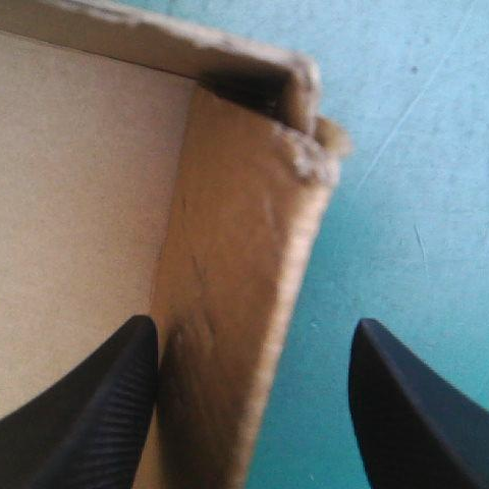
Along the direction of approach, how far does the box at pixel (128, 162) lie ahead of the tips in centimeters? Around 5.4 centimetres
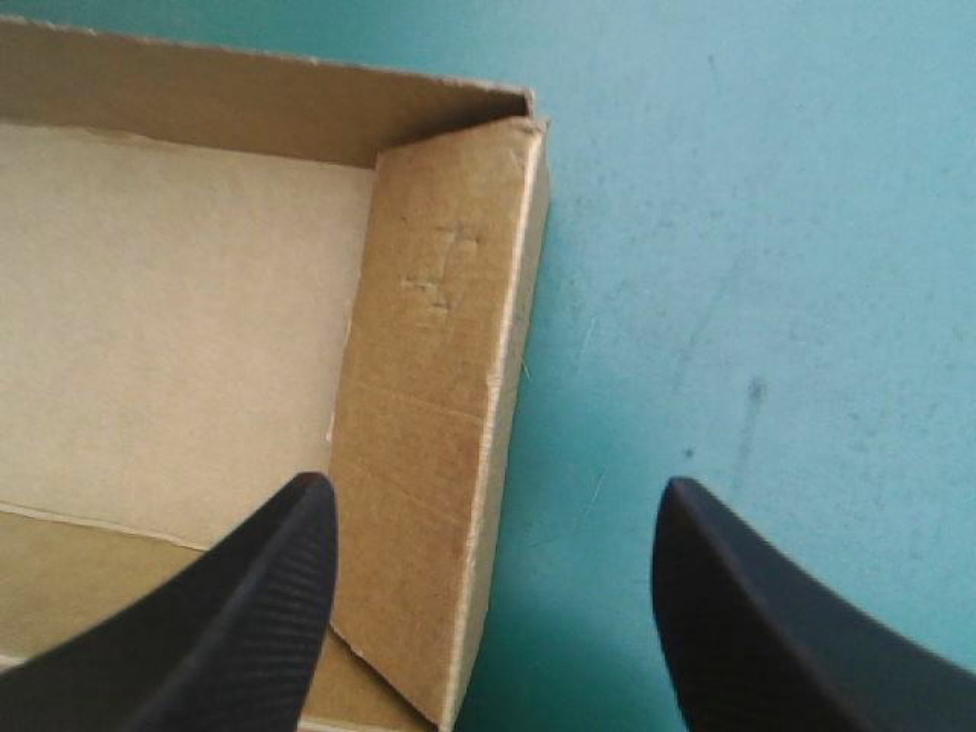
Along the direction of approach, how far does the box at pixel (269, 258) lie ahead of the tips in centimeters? Around 21.7 centimetres
